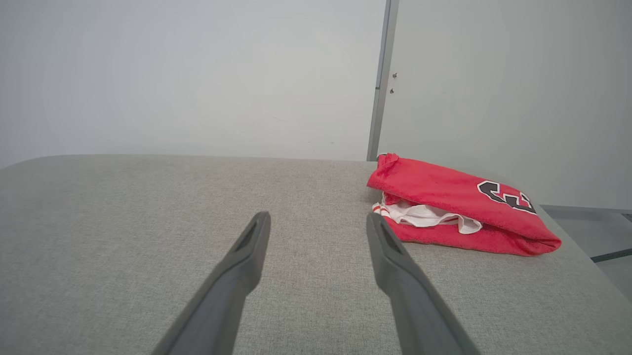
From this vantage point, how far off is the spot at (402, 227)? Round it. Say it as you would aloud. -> twenty-eight centimetres
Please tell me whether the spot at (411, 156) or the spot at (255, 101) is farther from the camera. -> the spot at (411, 156)
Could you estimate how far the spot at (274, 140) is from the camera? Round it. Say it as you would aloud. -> sixty-nine centimetres
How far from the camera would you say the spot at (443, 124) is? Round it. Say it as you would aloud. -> sixty-nine centimetres
